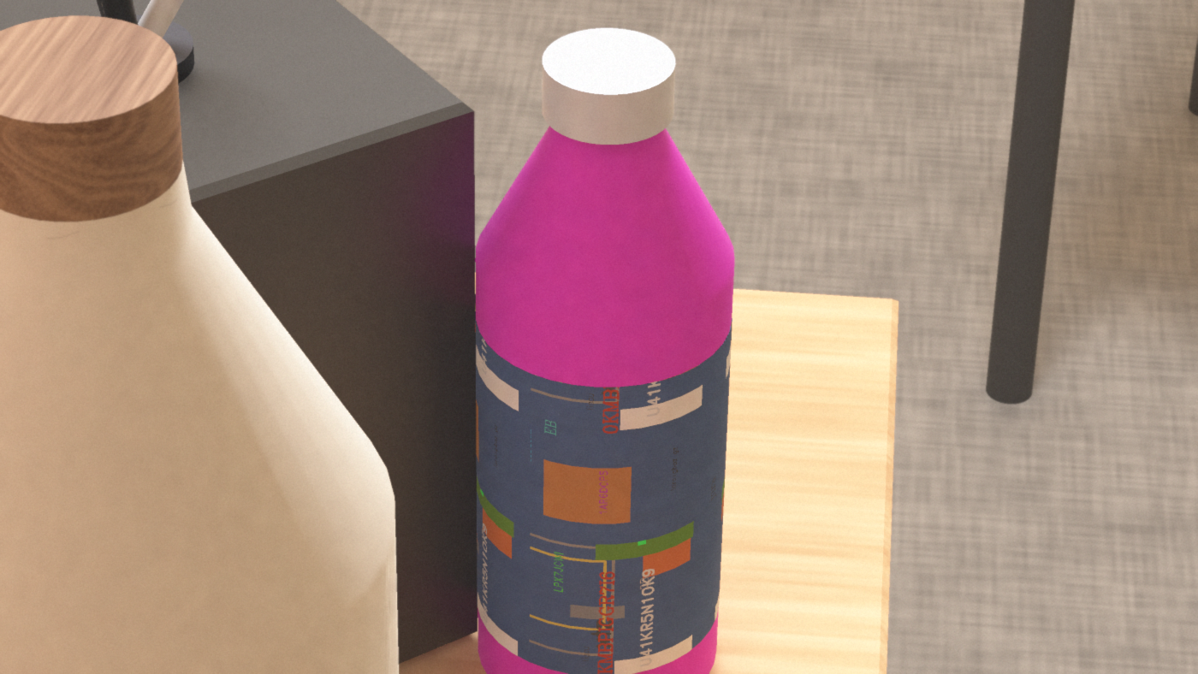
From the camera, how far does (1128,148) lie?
7.386 ft

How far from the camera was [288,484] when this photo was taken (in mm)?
486

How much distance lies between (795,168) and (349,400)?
145.7 cm

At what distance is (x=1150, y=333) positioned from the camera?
2069 mm

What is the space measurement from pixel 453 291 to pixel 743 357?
0.610 feet

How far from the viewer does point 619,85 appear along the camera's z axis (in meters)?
0.74

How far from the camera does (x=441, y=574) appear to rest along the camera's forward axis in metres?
0.83

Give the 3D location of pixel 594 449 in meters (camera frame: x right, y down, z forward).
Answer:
(-0.001, 0.026, 0.777)

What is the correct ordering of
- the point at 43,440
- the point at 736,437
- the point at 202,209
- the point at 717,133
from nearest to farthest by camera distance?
the point at 43,440 < the point at 202,209 < the point at 736,437 < the point at 717,133

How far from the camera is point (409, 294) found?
77.9 centimetres

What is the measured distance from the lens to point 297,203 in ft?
2.45

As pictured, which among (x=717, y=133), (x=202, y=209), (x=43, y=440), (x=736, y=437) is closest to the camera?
(x=43, y=440)

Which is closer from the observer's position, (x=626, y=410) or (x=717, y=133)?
(x=626, y=410)

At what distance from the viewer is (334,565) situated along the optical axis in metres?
0.49

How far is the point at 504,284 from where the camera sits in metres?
0.77

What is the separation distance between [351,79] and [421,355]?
69 mm

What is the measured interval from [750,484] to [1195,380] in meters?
1.17

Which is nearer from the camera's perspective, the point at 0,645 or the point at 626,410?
the point at 0,645

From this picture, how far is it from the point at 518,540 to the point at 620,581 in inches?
1.04

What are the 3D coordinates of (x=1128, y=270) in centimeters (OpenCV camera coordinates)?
(33.7, -4.2, 212.7)

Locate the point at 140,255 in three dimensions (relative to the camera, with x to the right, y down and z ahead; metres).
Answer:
(-0.064, -0.011, 0.469)

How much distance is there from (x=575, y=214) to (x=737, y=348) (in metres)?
0.21
